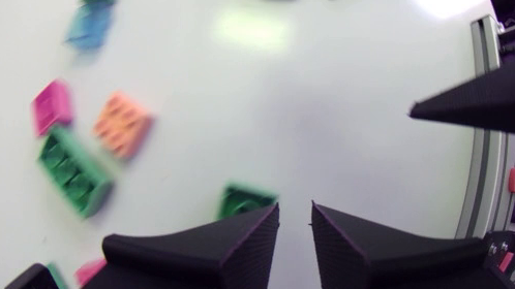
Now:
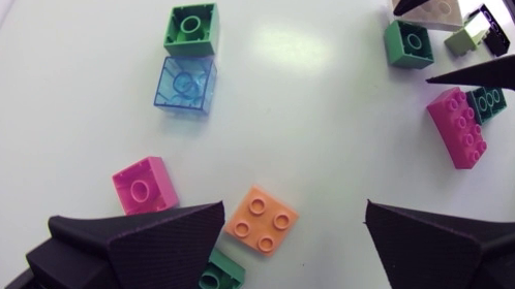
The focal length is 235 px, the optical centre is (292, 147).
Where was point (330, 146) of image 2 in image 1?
[194, 59]
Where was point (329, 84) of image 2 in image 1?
[200, 9]
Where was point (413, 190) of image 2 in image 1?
[293, 104]
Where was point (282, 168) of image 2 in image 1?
[150, 82]
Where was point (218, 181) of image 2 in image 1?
[102, 99]
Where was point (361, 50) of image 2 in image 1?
out of view
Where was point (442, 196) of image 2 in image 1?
[338, 116]
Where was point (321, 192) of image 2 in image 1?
[182, 102]
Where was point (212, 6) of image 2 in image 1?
out of view
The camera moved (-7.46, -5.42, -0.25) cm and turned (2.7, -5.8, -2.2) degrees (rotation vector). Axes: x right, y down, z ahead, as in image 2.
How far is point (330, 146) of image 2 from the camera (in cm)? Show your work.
Match in image 1: (194, 59)
Lens distortion: too large to triangulate
Depth ≈ 15.3 cm
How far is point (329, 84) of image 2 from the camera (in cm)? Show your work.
Match in image 1: (200, 9)
Lens distortion: too large to triangulate
Depth ≈ 15.6 cm
